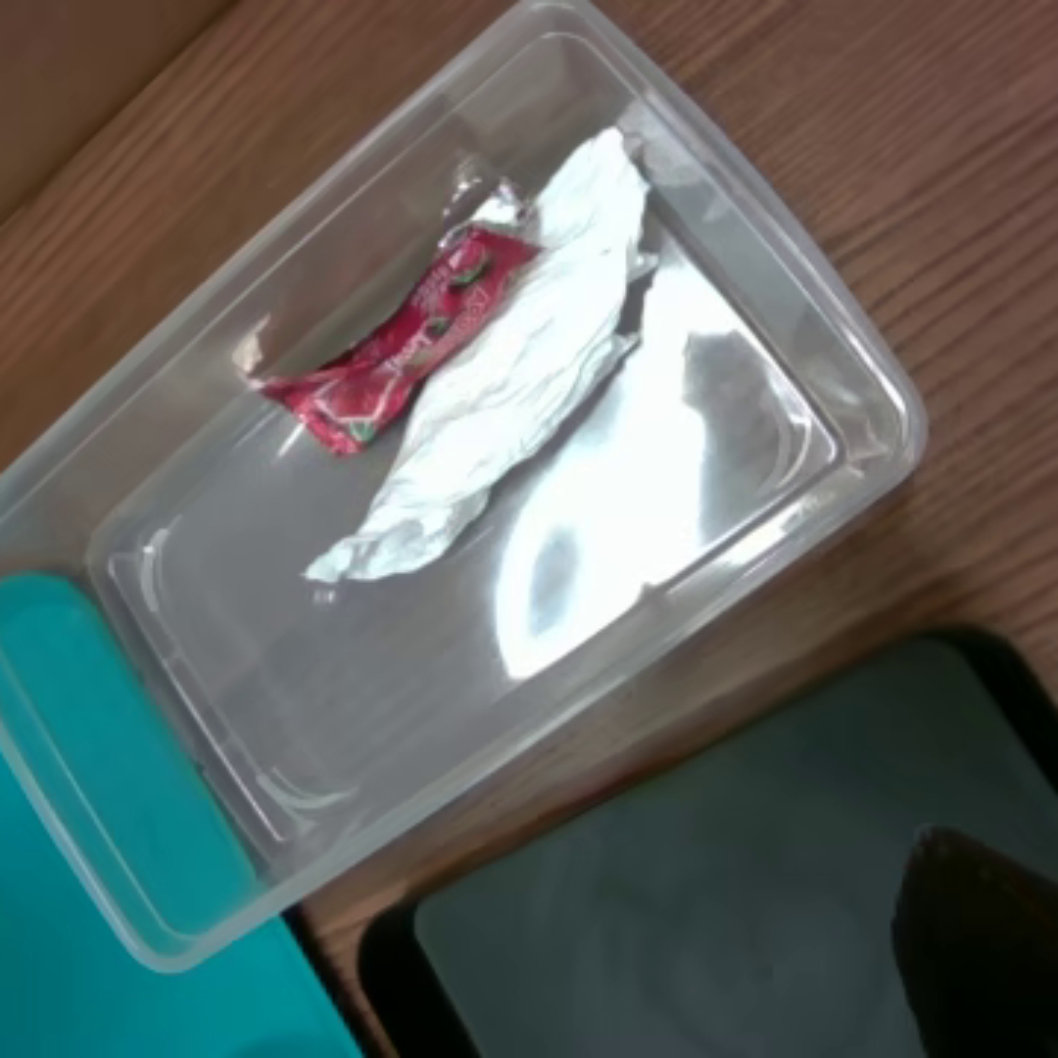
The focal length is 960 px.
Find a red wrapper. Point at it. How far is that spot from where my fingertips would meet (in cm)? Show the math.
Where the fingertips would meet: at (433, 875), depth: about 9.5 cm
Red wrapper: at (348, 398), depth: about 39.2 cm
Ahead = object depth - fingertip depth = 39.2 - 9.5 = 29.7 cm
Right of the fingertips: about -3.5 cm
Down from the fingertips: about -8.7 cm
Distance = sqrt(ahead^2 + right^2 + down^2) = sqrt(29.7^2 + (-3.5)^2 + (-8.7)^2) = 31.1 cm
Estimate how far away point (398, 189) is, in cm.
34.6
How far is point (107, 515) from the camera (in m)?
0.445
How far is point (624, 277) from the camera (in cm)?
34.7
